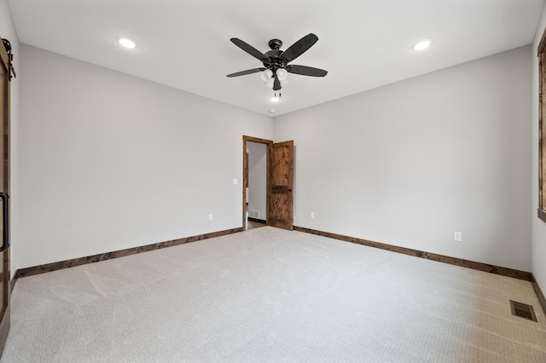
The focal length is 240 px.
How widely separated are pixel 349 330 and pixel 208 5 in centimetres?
292

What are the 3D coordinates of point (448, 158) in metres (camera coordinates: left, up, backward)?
(-2.39, 0.31, -3.26)

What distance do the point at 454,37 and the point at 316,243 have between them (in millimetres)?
3324

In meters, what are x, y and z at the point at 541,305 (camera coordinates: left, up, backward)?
(-2.40, -1.11, -2.14)

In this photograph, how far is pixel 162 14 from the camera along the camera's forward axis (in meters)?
2.25

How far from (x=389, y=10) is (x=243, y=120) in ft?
11.4

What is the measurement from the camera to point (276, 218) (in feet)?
18.4

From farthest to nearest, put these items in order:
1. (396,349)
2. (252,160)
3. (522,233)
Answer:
(252,160), (522,233), (396,349)

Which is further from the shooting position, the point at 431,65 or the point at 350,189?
the point at 350,189

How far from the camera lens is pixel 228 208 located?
16.2 ft

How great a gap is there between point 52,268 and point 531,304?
5093mm

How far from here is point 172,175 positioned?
4.07 m

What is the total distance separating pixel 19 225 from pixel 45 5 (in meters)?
2.32

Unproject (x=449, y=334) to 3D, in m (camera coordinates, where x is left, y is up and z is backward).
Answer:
(-1.28, -1.11, -1.74)

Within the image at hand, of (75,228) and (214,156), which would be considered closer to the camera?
(75,228)

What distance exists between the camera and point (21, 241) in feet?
9.07

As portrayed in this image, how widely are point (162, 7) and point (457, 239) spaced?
4.29m

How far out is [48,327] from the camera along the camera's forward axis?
177 centimetres

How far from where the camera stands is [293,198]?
5.32 meters

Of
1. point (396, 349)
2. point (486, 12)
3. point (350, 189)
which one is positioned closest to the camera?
point (396, 349)

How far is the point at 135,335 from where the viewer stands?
170cm

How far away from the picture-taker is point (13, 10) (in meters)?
2.23

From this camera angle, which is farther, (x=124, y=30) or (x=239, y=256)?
(x=239, y=256)
